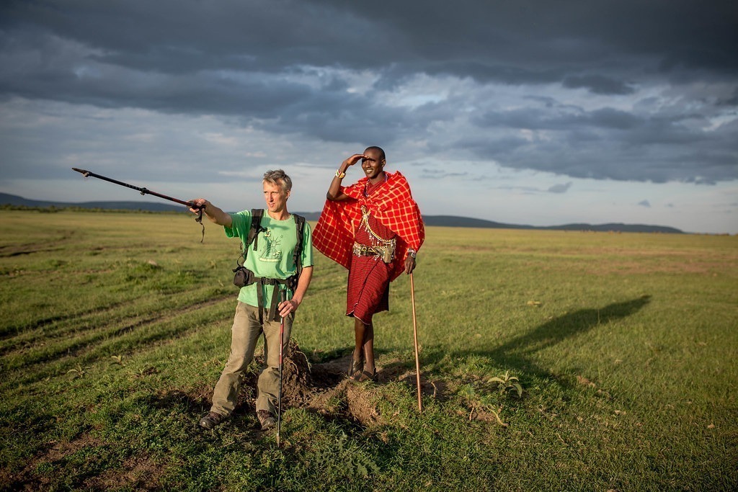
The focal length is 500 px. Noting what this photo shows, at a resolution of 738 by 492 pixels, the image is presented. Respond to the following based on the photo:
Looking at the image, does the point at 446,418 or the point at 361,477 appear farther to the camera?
the point at 446,418

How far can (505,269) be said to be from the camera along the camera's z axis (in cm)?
2411

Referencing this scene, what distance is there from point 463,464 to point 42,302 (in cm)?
1088

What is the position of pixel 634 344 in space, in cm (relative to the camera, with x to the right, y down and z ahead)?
(558, 207, 1057)

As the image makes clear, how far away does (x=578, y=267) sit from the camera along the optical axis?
26906mm

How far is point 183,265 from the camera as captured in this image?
19344 mm

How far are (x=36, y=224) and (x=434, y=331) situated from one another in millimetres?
42347

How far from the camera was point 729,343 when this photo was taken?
1096 centimetres

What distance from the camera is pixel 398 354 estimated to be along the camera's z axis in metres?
8.19

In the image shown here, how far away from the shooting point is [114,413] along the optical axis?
5.47 m

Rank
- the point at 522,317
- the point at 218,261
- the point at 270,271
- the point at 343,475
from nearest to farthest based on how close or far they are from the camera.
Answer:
the point at 343,475
the point at 270,271
the point at 522,317
the point at 218,261

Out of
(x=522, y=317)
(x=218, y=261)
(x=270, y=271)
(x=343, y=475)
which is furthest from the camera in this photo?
(x=218, y=261)

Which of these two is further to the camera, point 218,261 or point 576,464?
point 218,261

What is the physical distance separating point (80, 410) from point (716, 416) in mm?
8093

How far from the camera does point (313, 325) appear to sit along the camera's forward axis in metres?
10.6

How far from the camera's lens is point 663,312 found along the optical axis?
14.3 metres

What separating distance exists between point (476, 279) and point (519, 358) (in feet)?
34.8

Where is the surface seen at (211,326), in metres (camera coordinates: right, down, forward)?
(-3.27, 1.68, 10.46)

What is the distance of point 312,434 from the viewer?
5121 millimetres

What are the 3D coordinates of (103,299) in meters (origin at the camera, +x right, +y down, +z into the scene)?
(-6.66, 1.34, 12.62)

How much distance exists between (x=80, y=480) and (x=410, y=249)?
4321 millimetres

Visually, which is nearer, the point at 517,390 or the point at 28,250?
the point at 517,390

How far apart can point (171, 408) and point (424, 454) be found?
9.47 feet
